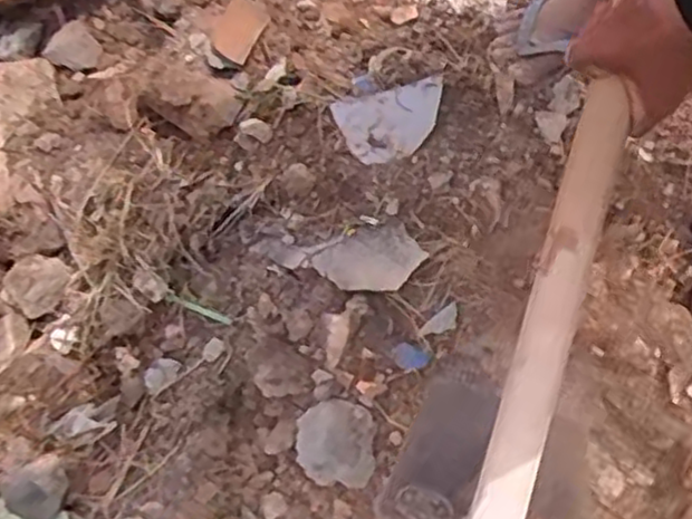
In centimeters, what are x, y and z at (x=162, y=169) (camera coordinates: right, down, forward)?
(-22.1, -11.5, 99.2)

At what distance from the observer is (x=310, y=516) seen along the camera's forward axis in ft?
3.25

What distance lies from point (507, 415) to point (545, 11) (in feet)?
2.34

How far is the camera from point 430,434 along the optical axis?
2.388 ft

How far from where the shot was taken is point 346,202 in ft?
3.31

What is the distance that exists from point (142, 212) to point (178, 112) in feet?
0.43

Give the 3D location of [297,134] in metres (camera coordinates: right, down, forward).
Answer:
(-0.059, -0.160, 0.994)

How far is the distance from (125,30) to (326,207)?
37.6 cm

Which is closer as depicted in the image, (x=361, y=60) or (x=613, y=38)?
(x=613, y=38)

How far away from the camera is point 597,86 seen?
51.7 cm

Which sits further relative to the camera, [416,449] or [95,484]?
[95,484]

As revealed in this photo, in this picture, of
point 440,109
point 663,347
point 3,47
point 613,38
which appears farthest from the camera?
point 3,47

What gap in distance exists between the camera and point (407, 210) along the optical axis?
1012 mm

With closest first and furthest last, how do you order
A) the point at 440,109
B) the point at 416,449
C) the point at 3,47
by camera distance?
the point at 416,449, the point at 440,109, the point at 3,47

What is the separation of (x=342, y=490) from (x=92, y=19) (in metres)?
0.70

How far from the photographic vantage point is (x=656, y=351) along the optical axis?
885 millimetres

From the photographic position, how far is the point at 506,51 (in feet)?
3.46

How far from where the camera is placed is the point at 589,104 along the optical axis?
52.2 cm

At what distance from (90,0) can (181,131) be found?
0.25m

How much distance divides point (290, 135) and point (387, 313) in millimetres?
255

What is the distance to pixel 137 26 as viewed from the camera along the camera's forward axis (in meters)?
1.08

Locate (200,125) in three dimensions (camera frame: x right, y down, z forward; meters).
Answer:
(-0.178, -0.170, 0.994)

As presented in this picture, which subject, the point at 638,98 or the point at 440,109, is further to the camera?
the point at 440,109
